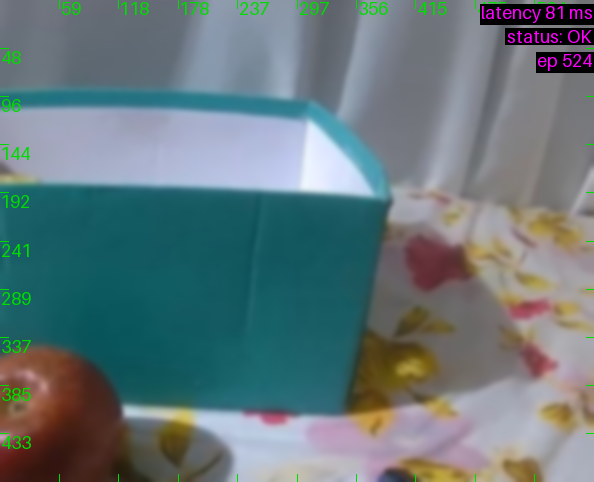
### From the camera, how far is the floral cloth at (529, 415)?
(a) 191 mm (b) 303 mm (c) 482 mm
(b) 303 mm

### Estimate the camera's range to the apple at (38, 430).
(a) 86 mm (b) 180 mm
(b) 180 mm

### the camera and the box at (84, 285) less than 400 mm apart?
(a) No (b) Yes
(b) Yes

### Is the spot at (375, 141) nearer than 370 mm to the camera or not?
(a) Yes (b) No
(b) No

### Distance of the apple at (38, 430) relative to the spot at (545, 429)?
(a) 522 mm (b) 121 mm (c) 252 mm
(c) 252 mm

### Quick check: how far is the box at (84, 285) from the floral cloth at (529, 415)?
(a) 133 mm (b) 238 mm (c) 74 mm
(b) 238 mm

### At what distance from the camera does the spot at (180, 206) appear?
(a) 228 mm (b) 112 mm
(a) 228 mm

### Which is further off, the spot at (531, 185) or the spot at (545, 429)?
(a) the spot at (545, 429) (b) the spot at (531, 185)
(b) the spot at (531, 185)

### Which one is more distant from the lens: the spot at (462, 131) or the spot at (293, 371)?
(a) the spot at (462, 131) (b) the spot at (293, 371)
(a) the spot at (462, 131)

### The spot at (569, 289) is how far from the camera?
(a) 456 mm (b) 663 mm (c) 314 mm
(a) 456 mm

